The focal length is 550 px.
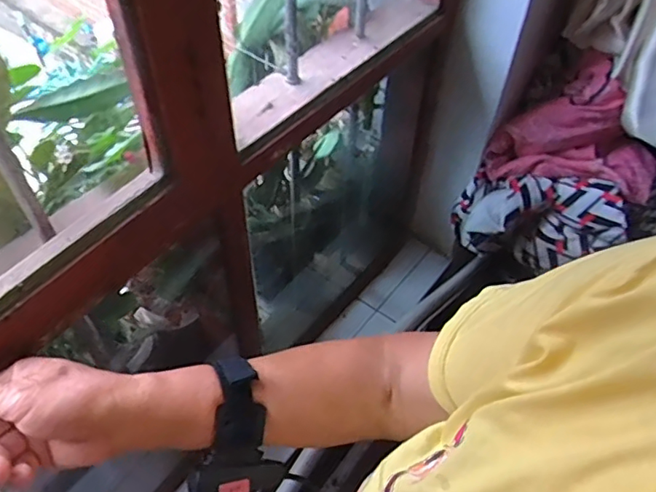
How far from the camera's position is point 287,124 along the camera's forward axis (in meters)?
0.58

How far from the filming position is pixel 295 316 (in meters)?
0.96

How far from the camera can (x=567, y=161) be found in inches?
33.41

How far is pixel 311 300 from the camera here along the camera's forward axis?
979 mm

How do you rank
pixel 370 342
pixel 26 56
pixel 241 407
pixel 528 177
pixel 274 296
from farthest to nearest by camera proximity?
pixel 274 296 > pixel 528 177 > pixel 26 56 > pixel 370 342 > pixel 241 407

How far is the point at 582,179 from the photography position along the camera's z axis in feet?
2.74

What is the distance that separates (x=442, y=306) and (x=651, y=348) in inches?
26.84

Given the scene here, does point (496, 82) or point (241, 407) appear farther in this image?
point (496, 82)

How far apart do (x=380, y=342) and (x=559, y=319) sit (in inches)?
7.76

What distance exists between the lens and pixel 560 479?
0.23m

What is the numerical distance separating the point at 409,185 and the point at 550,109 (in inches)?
11.31

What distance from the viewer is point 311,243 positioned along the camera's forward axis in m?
1.08

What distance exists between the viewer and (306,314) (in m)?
0.96

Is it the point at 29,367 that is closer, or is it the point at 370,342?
the point at 29,367

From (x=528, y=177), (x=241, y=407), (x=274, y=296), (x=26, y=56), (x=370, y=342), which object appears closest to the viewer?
(x=241, y=407)

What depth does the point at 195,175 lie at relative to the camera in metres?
0.48

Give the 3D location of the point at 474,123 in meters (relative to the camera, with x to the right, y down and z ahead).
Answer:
(0.239, -0.200, 0.894)

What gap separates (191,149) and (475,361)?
286 mm

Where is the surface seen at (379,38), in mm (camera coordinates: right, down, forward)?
(65, -260, 686)

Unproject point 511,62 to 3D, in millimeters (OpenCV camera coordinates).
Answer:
(274, -274, 819)

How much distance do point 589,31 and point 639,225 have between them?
0.955ft

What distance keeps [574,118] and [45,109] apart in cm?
71.8

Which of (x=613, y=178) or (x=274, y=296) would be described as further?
(x=274, y=296)
